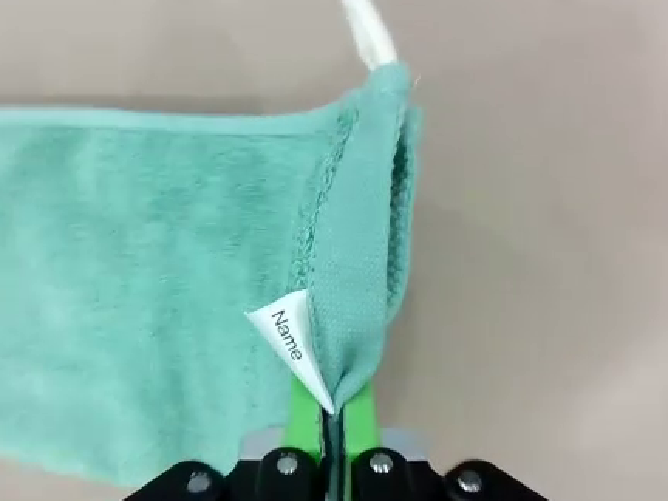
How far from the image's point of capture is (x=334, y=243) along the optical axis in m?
0.123

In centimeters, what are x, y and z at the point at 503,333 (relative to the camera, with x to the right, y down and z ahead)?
(7.9, 3.9, 25.2)

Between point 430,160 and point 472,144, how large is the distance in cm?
2.0

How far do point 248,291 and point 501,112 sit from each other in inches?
5.33

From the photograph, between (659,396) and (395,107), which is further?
(659,396)

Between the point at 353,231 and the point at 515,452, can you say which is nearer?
the point at 353,231

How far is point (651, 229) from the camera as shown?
24.6cm

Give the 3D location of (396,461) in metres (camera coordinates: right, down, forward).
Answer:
(0.012, 0.040, 0.101)

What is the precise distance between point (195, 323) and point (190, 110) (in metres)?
0.093

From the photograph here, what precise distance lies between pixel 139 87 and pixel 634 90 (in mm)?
229

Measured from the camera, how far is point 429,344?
25.1 cm

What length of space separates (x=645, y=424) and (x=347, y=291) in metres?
0.238

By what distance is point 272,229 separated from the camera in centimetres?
23.1

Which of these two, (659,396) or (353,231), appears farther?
(659,396)

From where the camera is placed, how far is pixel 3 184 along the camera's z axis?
0.752 feet

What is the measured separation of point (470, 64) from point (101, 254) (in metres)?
0.184

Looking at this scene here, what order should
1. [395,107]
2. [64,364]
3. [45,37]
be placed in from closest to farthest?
[395,107] → [45,37] → [64,364]

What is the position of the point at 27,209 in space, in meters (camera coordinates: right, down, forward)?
(-0.142, -0.018, 0.232)

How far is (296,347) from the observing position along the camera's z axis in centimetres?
12.4

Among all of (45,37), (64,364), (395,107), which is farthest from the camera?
(64,364)

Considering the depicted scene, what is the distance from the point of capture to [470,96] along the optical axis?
23.2 cm

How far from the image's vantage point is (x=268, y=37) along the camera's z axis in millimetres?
225

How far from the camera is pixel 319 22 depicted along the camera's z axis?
224mm
